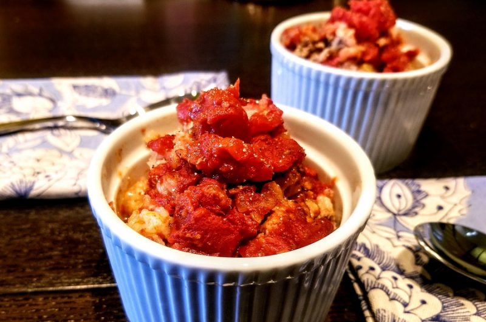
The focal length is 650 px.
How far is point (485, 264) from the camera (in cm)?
25.2
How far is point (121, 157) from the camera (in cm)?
24.5
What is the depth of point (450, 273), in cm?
25.1
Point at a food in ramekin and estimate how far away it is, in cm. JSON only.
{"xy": [229, 183], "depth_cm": 21.9}
